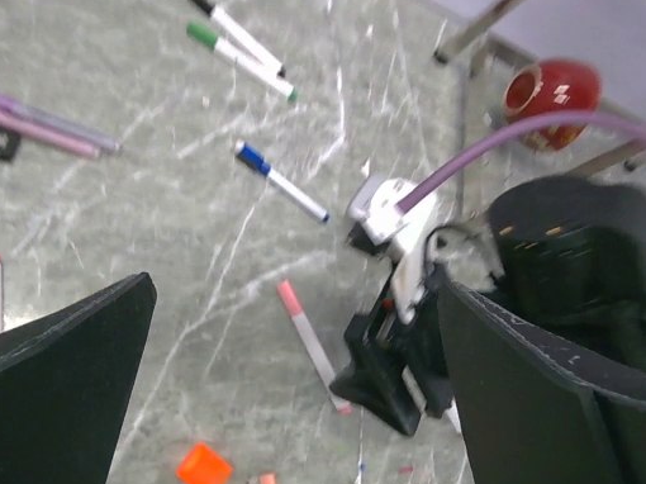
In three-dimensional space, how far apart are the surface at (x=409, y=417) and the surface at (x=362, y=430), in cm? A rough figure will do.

11

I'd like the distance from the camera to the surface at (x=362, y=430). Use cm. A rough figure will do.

43

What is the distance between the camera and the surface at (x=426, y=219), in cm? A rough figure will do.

29

